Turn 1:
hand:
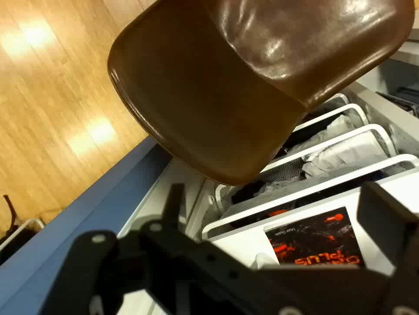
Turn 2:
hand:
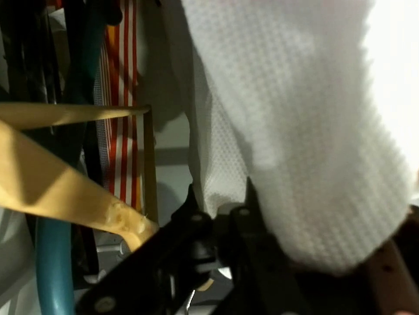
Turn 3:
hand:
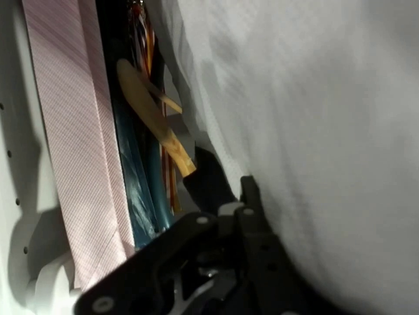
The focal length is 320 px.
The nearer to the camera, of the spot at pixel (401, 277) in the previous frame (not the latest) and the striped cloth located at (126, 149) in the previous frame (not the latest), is the spot at pixel (401, 277) in the previous frame (not the latest).
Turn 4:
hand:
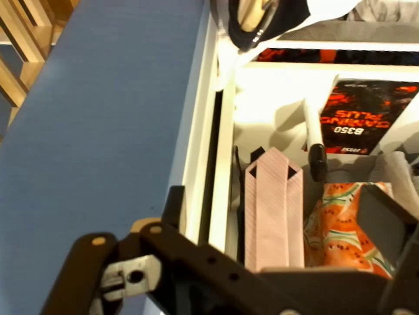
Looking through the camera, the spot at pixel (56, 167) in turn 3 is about 7.5 inches away.
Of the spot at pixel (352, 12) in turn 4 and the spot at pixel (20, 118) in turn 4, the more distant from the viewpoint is the spot at pixel (352, 12) in turn 4.
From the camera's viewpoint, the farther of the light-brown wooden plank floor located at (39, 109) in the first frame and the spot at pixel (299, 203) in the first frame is the light-brown wooden plank floor located at (39, 109) in the first frame.
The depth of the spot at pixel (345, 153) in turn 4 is 26.7 inches.
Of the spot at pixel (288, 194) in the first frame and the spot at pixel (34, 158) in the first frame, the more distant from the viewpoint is the spot at pixel (34, 158) in the first frame.
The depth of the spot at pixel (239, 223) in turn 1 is 25.4 inches.
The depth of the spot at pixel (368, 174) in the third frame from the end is 3.7 inches.
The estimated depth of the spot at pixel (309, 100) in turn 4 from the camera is 21.9 inches.
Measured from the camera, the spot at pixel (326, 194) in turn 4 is 24.4 inches away.
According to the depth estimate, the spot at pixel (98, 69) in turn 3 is 8.0 inches from the camera.
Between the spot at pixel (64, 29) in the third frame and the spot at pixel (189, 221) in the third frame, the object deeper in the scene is the spot at pixel (64, 29) in the third frame.
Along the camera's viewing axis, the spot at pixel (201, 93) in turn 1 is 24.3 inches out.
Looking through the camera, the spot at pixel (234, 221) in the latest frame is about 16.1 inches away.
